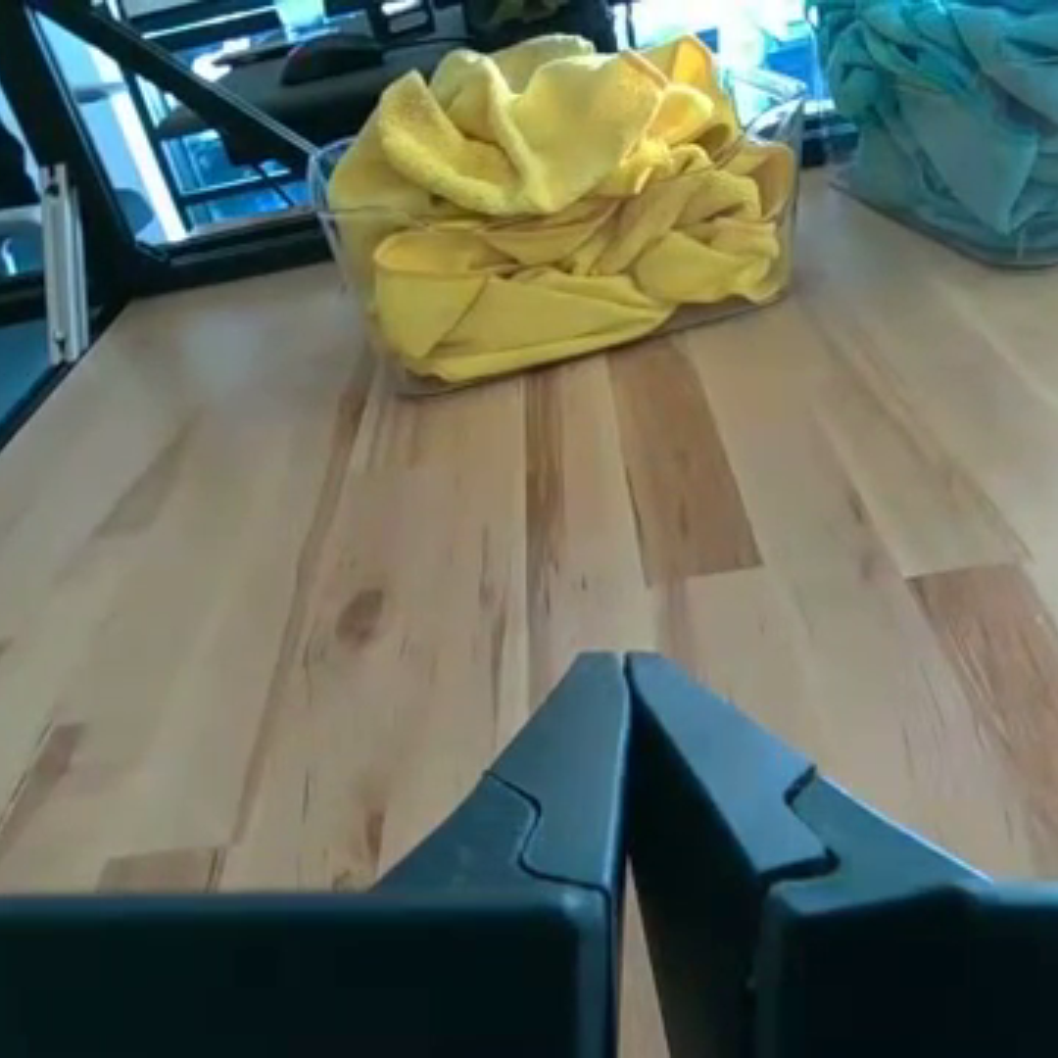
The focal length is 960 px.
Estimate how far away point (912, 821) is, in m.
0.252
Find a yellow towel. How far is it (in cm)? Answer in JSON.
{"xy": [559, 204], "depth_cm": 44.9}
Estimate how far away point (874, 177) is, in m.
0.596
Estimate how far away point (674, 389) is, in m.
0.468
